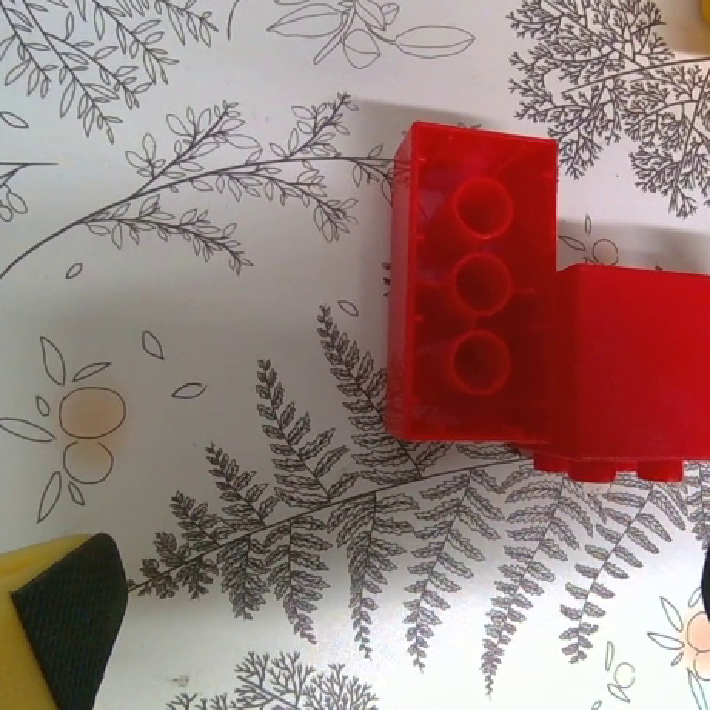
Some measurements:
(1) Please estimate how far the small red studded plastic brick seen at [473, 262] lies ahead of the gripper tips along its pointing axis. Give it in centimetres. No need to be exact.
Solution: Approximately 5 cm.
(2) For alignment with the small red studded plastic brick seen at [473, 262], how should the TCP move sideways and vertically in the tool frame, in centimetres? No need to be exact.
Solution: 1 cm to the right, 3 cm up.
